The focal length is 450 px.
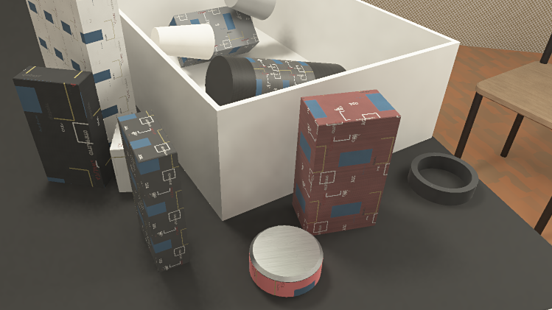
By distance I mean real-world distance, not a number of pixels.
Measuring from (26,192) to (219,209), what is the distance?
0.930ft

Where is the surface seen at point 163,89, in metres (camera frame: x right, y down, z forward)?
(-0.164, -0.095, 0.646)

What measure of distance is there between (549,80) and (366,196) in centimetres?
148.5

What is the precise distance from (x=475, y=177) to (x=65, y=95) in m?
0.568

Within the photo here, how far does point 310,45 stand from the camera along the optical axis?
97.8cm

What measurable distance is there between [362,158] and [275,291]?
0.591ft

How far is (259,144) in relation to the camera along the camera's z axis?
558 millimetres

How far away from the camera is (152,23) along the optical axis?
1015 mm

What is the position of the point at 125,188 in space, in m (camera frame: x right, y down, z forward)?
(-0.214, 0.048, 0.629)

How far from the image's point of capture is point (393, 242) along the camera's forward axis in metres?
0.576

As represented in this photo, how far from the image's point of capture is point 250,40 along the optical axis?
3.164ft

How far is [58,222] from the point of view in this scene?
580 millimetres

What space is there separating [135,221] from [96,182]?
0.097 m

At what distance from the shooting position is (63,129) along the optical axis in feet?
1.916

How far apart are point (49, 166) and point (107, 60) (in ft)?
0.572

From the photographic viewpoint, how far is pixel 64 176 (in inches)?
24.99

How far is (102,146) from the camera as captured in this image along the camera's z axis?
61.8 cm

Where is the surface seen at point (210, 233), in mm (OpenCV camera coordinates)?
(-85, 102, 575)
